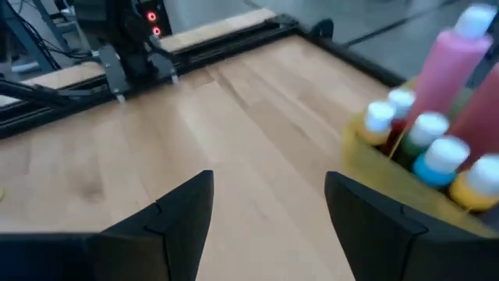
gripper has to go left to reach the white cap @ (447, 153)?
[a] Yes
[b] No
b

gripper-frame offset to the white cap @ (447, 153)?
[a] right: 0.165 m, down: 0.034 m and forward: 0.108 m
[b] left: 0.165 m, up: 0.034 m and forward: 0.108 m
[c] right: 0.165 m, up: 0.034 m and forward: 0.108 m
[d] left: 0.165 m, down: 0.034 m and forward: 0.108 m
a

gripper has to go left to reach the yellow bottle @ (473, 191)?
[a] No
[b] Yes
a

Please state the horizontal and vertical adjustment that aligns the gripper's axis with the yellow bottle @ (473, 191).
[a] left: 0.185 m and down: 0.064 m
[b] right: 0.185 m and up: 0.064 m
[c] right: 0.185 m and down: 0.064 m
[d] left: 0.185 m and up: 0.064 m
c

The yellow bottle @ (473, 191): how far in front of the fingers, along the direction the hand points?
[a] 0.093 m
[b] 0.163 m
a

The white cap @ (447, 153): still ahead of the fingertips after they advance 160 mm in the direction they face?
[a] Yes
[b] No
b

